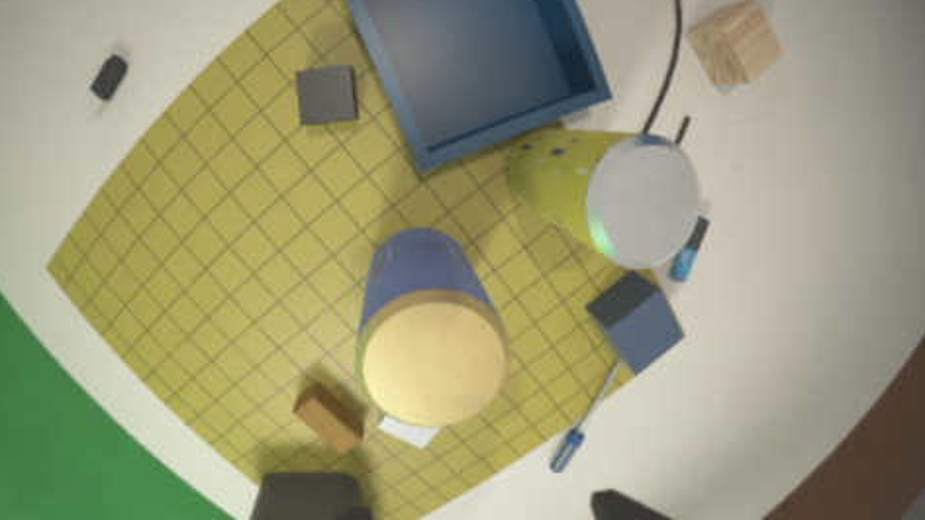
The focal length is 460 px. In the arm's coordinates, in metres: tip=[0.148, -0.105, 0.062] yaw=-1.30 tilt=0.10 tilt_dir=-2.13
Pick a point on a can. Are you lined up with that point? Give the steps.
Can: at (428, 332)
Spot straight below the gripper: (446, 349)
Error right in the picture ≈ -0.007 m
Error up in the picture ≈ 0.008 m
Picture right, in the arm's axes = (cos(yaw), sin(yaw)) = (cos(-1.30), sin(-1.30)) = (0.267, -0.964)
Picture up, in the arm's axes = (-sin(yaw), cos(yaw)) = (0.964, 0.267)
Move = error right · picture right + error up · picture up = -0.007 · (0.267, -0.964) + 0.008 · (0.964, 0.267) = (0.006, 0.009) m
Target = tip + move = (0.148, -0.105) + (0.006, 0.009) = (0.154, -0.096) m
Length of the move = √(0.006² + 0.009²) = 0.011 m
Lined up (within 0.02 m)? 0.011 < 0.02, so yes
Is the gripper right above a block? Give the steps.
Block: at (330, 416)
Spot straight below the gripper: (446, 349)
Error right in the picture ≈ -0.072 m
Error up in the picture ≈ -0.100 m
Picture right, in the arm's axes = (cos(yaw), sin(yaw)) = (cos(-1.30), sin(-1.30)) = (0.267, -0.964)
Picture up, in the arm's axes = (-sin(yaw), cos(yaw)) = (0.964, 0.267)
Move = error right · picture right + error up · picture up = -0.072 · (0.267, -0.964) + (-0.100) · (0.964, 0.267) = (-0.116, 0.043) m
Target = tip + move = (0.148, -0.105) + (-0.116, 0.043) = (0.032, -0.062) m
Length of the move = √((-0.116)² + 0.043²) = 0.124 m
Lined up (within 0.02 m)? 0.124 ≥ 0.02, so no
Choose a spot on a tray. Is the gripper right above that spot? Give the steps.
Tray: at (459, 4)
Spot straight below the gripper: (446, 349)
Error right in the picture ≈ 0.027 m
Error up in the picture ≈ 0.163 m
Picture right, in the arm's axes = (cos(yaw), sin(yaw)) = (cos(-1.30), sin(-1.30)) = (0.267, -0.964)
Picture up, in the arm's axes = (-sin(yaw), cos(yaw)) = (0.964, 0.267)
Move = error right · picture right + error up · picture up = 0.027 · (0.267, -0.964) + 0.163 · (0.964, 0.267) = (0.164, 0.017) m
Target = tip + move = (0.148, -0.105) + (0.164, 0.017) = (0.312, -0.088) m
Length of the move = √(0.164² + 0.017²) = 0.165 m
Lined up (within 0.02 m)? 0.165 ≥ 0.02, so no
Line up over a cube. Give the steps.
Cube: at (326, 95)
Spot straight below the gripper: (446, 349)
Error right in the picture ≈ -0.052 m
Error up in the picture ≈ 0.107 m
Picture right, in the arm's axes = (cos(yaw), sin(yaw)) = (cos(-1.30), sin(-1.30)) = (0.267, -0.964)
Picture up, in the arm's axes = (-sin(yaw), cos(yaw)) = (0.964, 0.267)
Move = error right · picture right + error up · picture up = -0.052 · (0.267, -0.964) + 0.107 · (0.964, 0.267) = (0.089, 0.079) m
Target = tip + move = (0.148, -0.105) + (0.089, 0.079) = (0.237, -0.026) m
Length of the move = √(0.089² + 0.079²) = 0.119 m
Lined up to begin with (within 0.02 m)? 0.119 ≥ 0.02, so no
